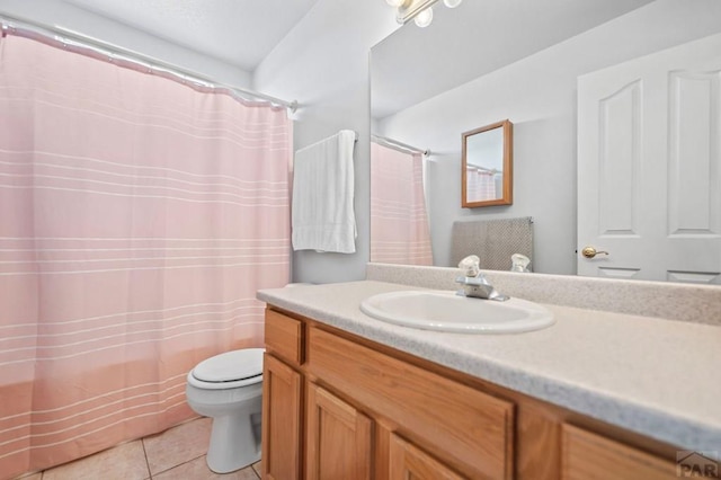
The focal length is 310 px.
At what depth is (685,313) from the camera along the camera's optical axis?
72 cm

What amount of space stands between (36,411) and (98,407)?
213 millimetres

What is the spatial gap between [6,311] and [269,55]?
2081 mm

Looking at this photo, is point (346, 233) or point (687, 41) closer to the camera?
point (687, 41)

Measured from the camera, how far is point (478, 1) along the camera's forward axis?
3.72 feet

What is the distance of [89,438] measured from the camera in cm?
144

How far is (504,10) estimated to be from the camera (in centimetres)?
107

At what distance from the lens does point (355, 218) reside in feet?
5.41

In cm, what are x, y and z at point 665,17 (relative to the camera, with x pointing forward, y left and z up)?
(78, -77, 57)

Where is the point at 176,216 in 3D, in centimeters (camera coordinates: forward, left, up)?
(169, 102, 13)

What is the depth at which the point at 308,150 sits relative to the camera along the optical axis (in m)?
1.86

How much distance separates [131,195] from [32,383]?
36.3 inches

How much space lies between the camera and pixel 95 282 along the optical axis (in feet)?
4.78

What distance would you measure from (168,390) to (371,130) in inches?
69.0

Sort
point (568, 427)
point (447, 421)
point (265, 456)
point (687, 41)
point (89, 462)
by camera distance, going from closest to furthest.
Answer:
1. point (568, 427)
2. point (447, 421)
3. point (687, 41)
4. point (265, 456)
5. point (89, 462)

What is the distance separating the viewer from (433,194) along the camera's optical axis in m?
1.28

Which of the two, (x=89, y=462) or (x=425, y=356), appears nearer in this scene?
(x=425, y=356)

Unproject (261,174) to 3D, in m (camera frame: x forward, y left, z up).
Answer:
(1.98, 0.64, 0.43)

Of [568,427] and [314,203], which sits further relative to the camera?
[314,203]

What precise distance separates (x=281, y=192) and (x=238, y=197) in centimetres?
27

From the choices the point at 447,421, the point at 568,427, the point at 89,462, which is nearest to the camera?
the point at 568,427

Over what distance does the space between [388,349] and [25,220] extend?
5.48 ft

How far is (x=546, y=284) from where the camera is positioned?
3.06 feet
